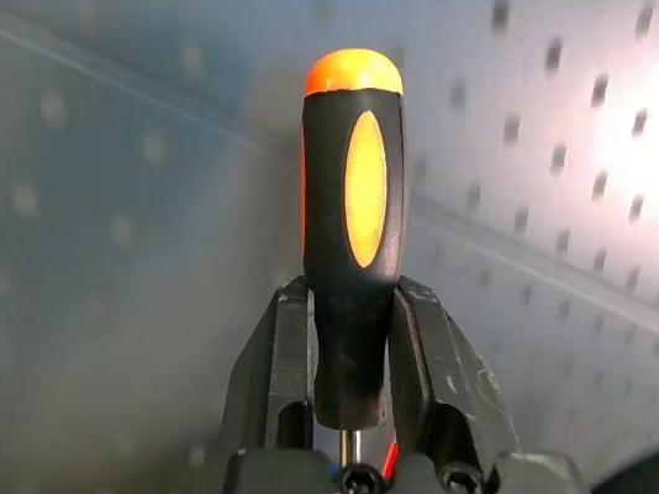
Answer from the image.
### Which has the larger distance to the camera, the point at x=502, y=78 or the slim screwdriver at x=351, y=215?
The point at x=502, y=78.

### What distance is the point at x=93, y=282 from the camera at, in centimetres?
Approx. 13.6 centimetres.

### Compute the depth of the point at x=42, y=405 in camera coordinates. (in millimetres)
Approx. 144 millimetres.

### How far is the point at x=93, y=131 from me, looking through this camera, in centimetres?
Approx. 12.3 centimetres.

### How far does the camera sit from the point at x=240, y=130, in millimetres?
Approx. 135 millimetres.

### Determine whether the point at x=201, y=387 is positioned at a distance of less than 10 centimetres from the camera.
No.

